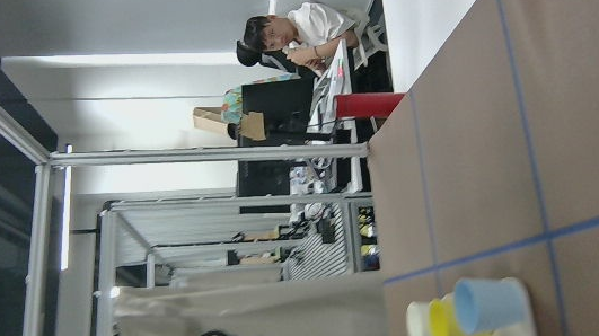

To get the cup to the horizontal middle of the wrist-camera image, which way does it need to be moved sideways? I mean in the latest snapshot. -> left
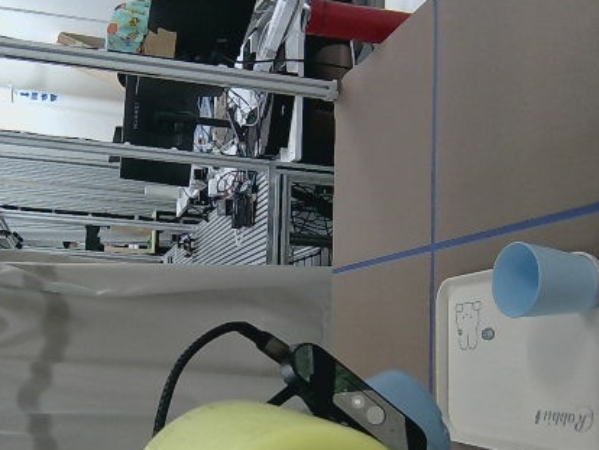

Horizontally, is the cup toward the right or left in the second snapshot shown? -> right
